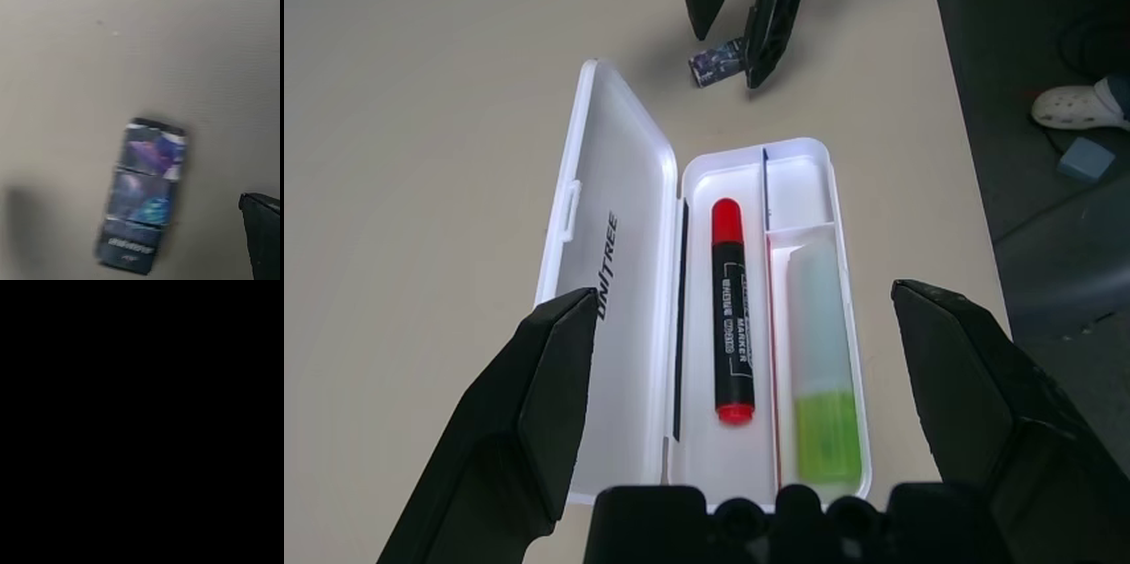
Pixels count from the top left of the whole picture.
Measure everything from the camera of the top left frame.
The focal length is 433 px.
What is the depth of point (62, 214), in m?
0.130
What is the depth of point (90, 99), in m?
0.126
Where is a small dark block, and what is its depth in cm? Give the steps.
Pixel: (142, 197)
Opposite edges: (125, 270), (161, 121)
Size in the image = √((161 - 125)² + (270 - 121)²) = 153 px
Real size ≈ 4.2 cm
Depth = focal length · real size / size in the image = 433 · 4.2 / 153 = 11.9 cm
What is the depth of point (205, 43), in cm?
12.2
